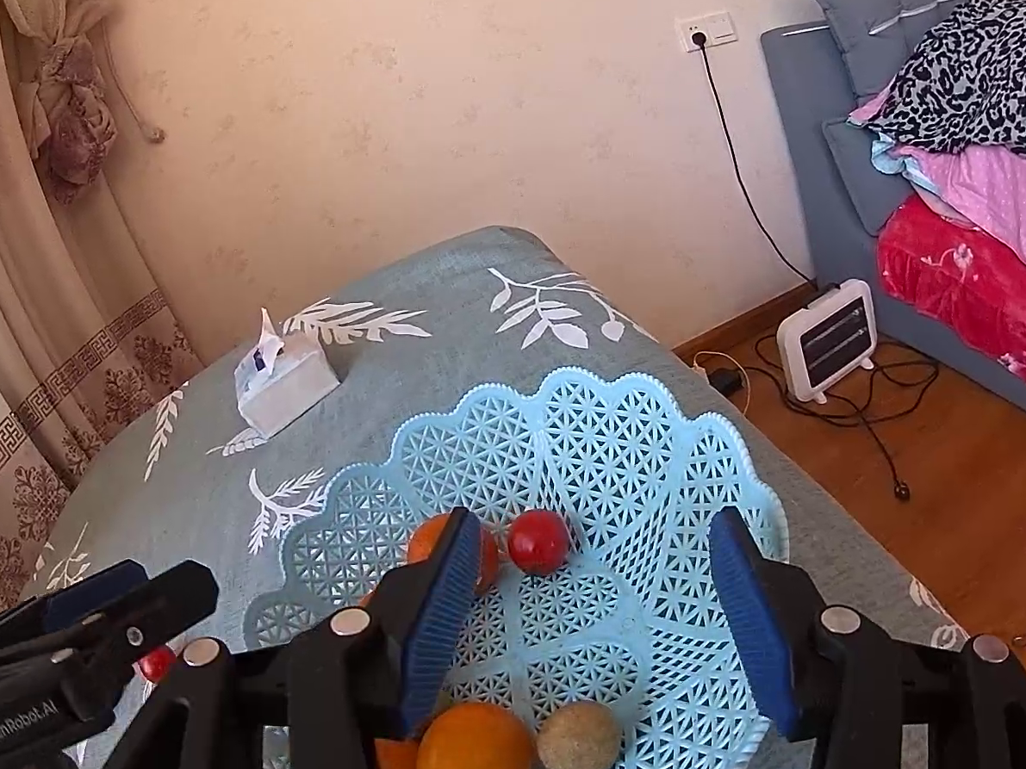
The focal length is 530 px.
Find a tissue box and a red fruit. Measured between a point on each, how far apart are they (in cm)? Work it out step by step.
Tissue box: at (301, 376), depth ≈ 42.2 cm
Red fruit: at (536, 543), depth ≈ 20.3 cm
Gap in the image plane ≈ 24.5 cm
Depth gap = 42.2 − 20.3 = 21.9 cm
Total distance = √(gap in the image plane² + depth gap²) = √(24.5² + 21.9²) = 32.9 cm
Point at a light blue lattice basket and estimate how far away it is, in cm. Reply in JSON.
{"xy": [627, 629], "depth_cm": 18.0}
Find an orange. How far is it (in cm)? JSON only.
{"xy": [474, 749], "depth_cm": 13.1}
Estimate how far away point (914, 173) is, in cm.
103.3
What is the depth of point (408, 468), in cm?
24.2
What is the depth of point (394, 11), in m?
0.923
